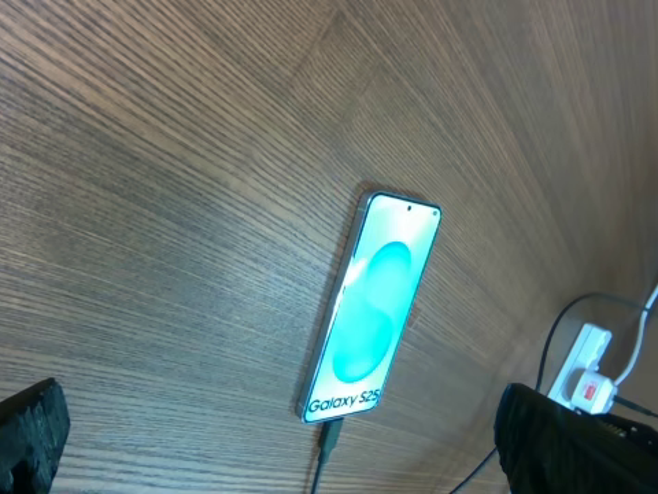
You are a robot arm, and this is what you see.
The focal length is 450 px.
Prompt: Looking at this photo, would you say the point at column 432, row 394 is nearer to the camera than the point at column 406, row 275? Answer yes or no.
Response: no

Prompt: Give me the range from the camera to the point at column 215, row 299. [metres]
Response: 0.203 m

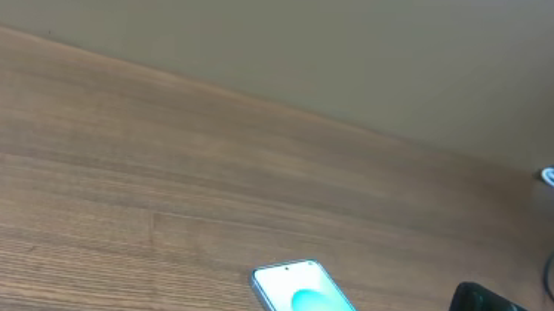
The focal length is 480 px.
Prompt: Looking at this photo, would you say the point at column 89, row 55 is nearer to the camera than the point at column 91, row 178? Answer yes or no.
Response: no

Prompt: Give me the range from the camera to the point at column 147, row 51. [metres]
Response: 0.585 m

